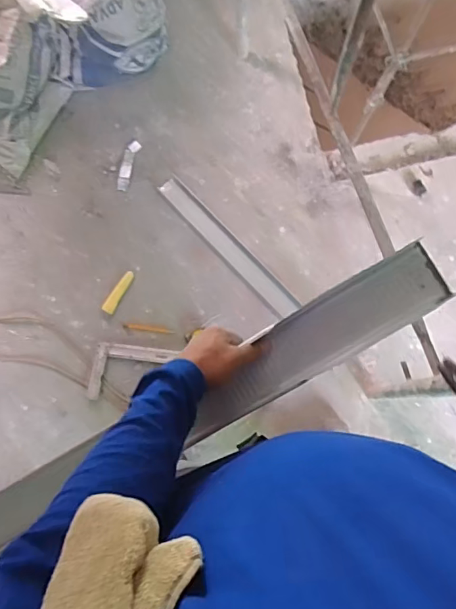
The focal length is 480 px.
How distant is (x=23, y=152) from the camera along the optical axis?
139.4cm

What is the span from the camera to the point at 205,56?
1.47 meters

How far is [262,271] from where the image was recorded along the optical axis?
1.35 m

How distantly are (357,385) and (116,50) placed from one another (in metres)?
1.18

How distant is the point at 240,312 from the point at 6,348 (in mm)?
644

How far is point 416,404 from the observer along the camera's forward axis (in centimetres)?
127.9

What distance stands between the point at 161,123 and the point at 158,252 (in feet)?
1.37

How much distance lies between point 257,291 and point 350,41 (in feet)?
2.23

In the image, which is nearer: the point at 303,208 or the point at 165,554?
the point at 165,554

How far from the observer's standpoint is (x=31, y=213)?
4.588 feet

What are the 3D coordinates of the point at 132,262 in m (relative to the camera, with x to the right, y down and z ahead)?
(-0.274, -0.122, 1.368)

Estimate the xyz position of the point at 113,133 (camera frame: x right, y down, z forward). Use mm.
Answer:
(-355, -527, 1474)

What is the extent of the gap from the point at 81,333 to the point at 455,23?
213.6cm

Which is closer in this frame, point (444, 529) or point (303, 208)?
point (444, 529)

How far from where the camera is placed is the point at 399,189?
55.11 inches

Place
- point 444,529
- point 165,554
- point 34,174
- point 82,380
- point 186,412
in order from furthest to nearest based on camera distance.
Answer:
1. point 34,174
2. point 82,380
3. point 186,412
4. point 165,554
5. point 444,529

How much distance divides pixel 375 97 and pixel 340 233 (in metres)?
0.38

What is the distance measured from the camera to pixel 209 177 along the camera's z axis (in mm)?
1420

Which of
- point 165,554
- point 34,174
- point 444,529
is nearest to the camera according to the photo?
point 444,529

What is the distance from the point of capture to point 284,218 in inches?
55.20

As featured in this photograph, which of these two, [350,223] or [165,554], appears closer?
[165,554]

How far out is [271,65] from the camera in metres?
1.49

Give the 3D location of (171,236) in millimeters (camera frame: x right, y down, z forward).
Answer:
(-164, -196, 1371)
